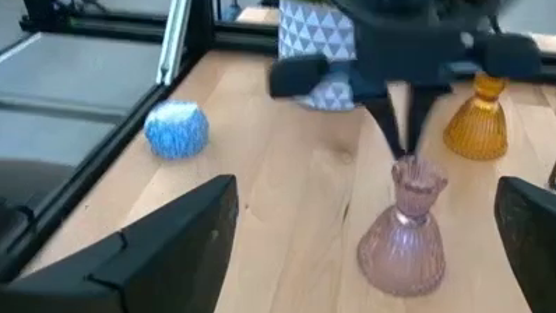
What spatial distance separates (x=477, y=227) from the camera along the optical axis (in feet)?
1.247

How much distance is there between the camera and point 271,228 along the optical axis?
0.389 metres

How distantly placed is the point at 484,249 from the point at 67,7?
661 mm

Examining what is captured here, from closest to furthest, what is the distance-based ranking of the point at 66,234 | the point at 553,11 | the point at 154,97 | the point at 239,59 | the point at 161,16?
the point at 66,234 → the point at 154,97 → the point at 239,59 → the point at 161,16 → the point at 553,11

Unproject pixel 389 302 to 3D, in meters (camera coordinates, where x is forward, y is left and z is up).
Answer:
(0.329, -0.081, -0.105)

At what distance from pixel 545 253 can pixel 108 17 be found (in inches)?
28.73

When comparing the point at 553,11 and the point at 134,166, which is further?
the point at 553,11

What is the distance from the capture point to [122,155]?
47.2cm

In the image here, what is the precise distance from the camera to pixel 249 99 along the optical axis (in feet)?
1.805

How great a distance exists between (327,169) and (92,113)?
1.784 m

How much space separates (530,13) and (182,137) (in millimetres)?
3276

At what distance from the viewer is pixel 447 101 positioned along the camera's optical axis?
1.773 ft

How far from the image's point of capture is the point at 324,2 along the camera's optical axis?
1.543ft

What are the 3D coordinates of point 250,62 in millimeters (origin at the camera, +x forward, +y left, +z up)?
(631, 37, 132)

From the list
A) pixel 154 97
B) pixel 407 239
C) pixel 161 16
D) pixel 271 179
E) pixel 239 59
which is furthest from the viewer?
pixel 161 16

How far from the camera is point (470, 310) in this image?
320 mm

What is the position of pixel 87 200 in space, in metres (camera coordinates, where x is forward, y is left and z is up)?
(0.424, 0.166, -0.037)

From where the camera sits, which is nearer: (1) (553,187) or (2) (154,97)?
(1) (553,187)

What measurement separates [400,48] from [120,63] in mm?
2324

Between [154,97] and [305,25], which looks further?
[154,97]

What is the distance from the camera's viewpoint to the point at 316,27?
465 millimetres

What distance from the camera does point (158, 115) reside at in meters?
0.460

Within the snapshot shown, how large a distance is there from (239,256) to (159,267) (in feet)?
0.992
